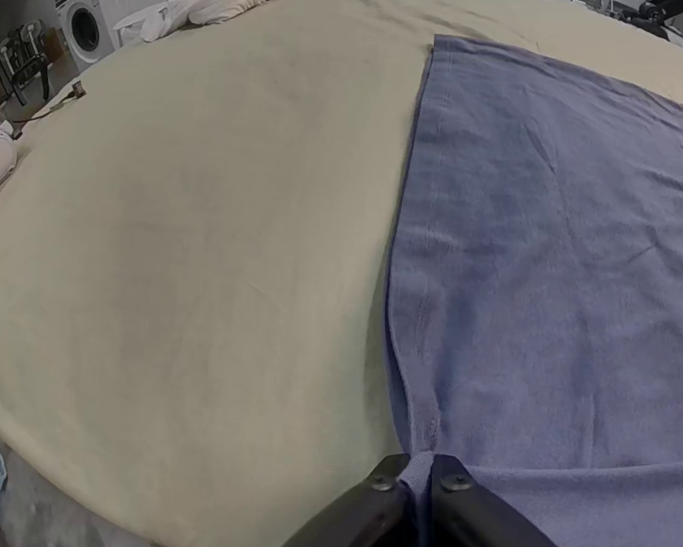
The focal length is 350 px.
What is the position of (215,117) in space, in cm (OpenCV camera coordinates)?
(-11.8, -13.9, 28.7)

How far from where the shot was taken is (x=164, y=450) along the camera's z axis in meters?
0.135

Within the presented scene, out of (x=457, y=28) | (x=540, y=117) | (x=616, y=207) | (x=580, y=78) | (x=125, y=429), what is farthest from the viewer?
(x=457, y=28)

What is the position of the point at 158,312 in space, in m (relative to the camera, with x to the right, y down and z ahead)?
(-0.100, 0.019, 0.176)

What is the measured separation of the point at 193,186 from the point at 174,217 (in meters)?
0.029

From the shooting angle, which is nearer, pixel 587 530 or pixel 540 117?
pixel 587 530

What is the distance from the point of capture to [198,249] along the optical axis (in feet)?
0.643

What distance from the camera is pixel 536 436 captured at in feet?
0.378

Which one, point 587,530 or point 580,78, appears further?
point 580,78

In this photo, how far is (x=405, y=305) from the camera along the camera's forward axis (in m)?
0.157

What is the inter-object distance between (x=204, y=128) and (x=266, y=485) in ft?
0.908

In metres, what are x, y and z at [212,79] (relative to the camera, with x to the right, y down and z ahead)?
(-0.156, -0.219, 0.350)

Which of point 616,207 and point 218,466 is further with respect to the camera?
point 616,207

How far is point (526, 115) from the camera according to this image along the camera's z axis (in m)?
0.236

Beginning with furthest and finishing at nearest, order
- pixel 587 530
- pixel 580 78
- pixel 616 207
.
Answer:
pixel 580 78 → pixel 616 207 → pixel 587 530

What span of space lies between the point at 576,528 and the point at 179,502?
0.172 meters

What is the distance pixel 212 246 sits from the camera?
19.5 centimetres

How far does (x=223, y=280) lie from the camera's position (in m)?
0.181

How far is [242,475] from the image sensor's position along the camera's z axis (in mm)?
127

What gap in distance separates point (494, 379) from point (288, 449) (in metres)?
0.091

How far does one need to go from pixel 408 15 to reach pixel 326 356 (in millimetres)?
514

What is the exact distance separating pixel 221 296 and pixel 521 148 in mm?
216

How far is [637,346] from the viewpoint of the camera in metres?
0.126
